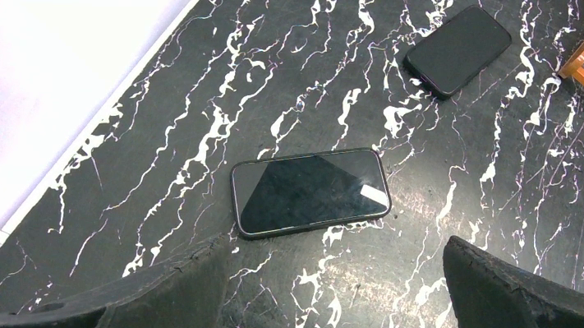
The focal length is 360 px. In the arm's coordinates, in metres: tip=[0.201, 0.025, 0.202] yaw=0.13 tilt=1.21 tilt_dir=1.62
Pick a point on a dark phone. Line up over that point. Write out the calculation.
Dark phone: pixel (313, 191)
Spot straight below the gripper: (297, 285)
Offset right in the image ≈ 0.011 m
Offset up in the image ≈ 0.087 m
Image right, in the arm's axes = (cos(yaw), sin(yaw)) = (cos(0.13), sin(0.13)) = (0.992, 0.130)
Image up, in the arm's axes = (-sin(yaw), cos(yaw)) = (-0.130, 0.992)
Move = offset right * image right + offset up * image up = 0.011 * (0.992, 0.130) + 0.087 * (-0.130, 0.992) = (0.000, 0.088) m
Goal = tip + move = (0.201, 0.025) + (0.000, 0.088) = (0.201, 0.113) m
Distance to move = sqrt(0.000^2 + 0.088^2) = 0.088 m
Lined up before moving (within 0.02 m)? 0.088 >= 0.02, so no
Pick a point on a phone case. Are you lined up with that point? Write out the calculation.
Phone case: pixel (252, 236)
Spot straight below the gripper: (297, 285)
Offset right in the image ≈ -0.042 m
Offset up in the image ≈ 0.041 m
Image right, in the arm's axes = (cos(yaw), sin(yaw)) = (cos(0.13), sin(0.13)) = (0.992, 0.130)
Image up, in the arm's axes = (-sin(yaw), cos(yaw)) = (-0.130, 0.992)
Move = offset right * image right + offset up * image up = -0.042 * (0.992, 0.130) + 0.041 * (-0.130, 0.992) = (-0.047, 0.035) m
Goal = tip + move = (0.201, 0.025) + (-0.047, 0.035) = (0.154, 0.060) m
Distance to move = sqrt((-0.047)^2 + 0.035^2) = 0.059 m
Lined up (within 0.02 m)? 0.059 >= 0.02, so no
